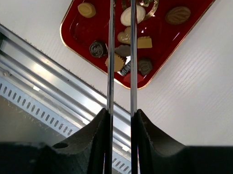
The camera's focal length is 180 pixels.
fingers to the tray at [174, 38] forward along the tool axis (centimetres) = 15.7
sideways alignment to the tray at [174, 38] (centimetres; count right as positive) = +7.9
